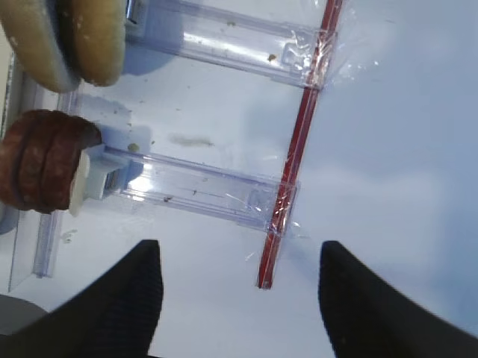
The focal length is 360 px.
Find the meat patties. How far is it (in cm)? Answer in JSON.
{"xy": [41, 159], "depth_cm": 20.7}
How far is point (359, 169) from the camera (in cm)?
26.4
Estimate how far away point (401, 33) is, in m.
0.249
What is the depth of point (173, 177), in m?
0.268
